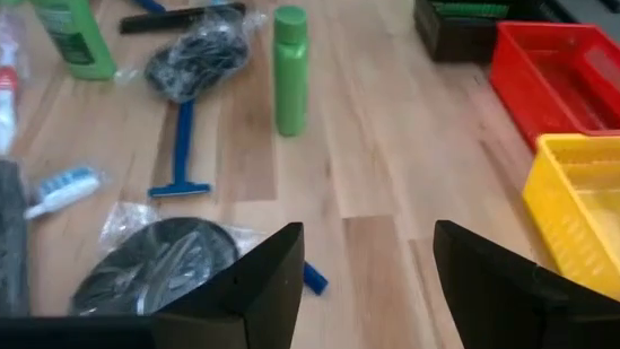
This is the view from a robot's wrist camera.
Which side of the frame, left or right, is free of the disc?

right

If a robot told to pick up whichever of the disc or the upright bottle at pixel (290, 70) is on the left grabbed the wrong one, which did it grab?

the upright bottle

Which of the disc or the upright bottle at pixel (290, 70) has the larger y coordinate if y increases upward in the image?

the upright bottle

